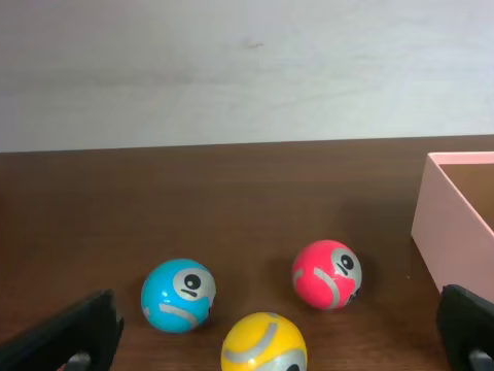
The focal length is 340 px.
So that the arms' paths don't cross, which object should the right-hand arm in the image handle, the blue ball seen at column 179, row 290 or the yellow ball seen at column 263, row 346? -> the yellow ball
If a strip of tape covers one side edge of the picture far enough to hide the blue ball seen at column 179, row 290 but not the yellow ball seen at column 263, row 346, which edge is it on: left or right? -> left
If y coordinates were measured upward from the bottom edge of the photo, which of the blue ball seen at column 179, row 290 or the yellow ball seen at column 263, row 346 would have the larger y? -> the blue ball
